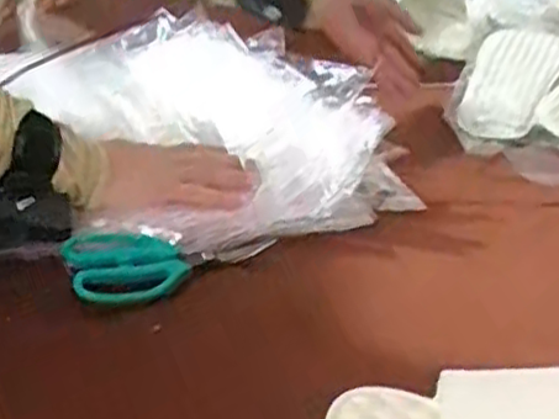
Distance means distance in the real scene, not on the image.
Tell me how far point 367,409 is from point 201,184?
0.285 m

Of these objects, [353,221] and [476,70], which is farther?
[476,70]

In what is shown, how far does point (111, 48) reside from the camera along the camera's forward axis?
0.842 m

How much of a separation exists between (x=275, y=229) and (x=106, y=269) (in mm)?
144

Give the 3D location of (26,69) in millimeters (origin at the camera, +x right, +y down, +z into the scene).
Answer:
(-233, -129, 733)

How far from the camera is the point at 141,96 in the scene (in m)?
0.937

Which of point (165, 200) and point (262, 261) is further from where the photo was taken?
point (165, 200)

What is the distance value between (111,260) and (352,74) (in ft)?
1.047

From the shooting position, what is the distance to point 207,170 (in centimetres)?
66.6

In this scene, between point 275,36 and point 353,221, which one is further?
point 275,36

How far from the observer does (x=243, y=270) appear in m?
0.571

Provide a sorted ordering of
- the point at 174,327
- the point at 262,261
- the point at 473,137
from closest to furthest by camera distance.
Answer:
1. the point at 174,327
2. the point at 262,261
3. the point at 473,137

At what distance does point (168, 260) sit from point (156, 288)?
28mm

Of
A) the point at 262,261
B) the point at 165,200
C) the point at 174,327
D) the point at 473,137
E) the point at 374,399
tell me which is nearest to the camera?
the point at 374,399

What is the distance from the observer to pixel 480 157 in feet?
2.693

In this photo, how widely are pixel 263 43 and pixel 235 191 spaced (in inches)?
12.07

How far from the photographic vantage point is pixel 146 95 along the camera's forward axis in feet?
3.086

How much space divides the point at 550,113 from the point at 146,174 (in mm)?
454

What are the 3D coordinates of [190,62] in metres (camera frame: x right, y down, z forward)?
(-0.107, -0.176, 0.970)

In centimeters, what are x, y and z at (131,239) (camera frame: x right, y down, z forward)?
(-10.8, 2.2, 57.5)

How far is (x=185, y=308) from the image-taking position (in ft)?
1.741

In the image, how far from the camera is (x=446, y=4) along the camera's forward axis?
1172 millimetres

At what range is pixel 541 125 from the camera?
85.2 cm
